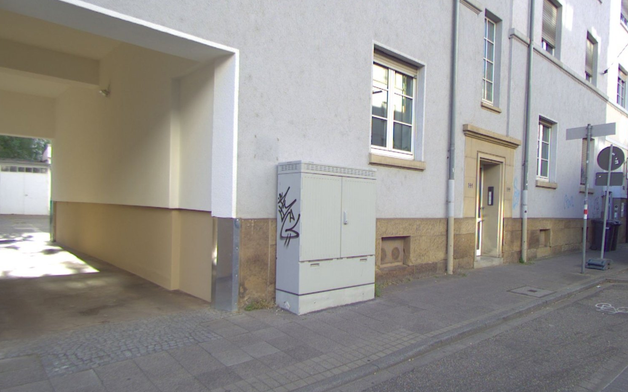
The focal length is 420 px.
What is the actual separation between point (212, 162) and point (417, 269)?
4.21 meters

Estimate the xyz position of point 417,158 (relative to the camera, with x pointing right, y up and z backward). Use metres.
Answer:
(1.87, 0.65, -7.45)

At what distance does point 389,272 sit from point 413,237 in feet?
2.90

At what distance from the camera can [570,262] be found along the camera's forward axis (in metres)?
10.2

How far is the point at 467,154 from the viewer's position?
341 inches

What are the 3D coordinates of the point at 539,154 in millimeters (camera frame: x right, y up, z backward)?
(6366, 1122, -11495)

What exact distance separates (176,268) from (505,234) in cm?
755

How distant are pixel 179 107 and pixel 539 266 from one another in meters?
8.40

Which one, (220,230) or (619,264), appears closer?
(220,230)

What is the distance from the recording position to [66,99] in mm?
11660

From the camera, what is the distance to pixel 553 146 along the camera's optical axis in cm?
1219

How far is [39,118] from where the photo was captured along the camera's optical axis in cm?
1272

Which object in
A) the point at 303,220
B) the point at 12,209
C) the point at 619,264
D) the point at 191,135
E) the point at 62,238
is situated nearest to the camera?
the point at 303,220

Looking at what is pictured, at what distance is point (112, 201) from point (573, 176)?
12991 millimetres

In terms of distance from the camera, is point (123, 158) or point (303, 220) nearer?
point (303, 220)

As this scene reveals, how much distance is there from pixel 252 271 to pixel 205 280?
2.24m

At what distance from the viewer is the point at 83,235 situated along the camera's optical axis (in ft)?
34.4

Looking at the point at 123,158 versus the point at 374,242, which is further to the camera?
the point at 123,158

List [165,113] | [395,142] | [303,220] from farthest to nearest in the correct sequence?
[395,142] → [165,113] → [303,220]

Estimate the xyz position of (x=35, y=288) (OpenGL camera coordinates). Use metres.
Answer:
(-4.01, -1.28, -6.20)

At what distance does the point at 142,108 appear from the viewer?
7226mm

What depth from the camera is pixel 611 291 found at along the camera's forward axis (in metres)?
7.19

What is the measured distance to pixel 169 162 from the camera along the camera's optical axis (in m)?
6.33
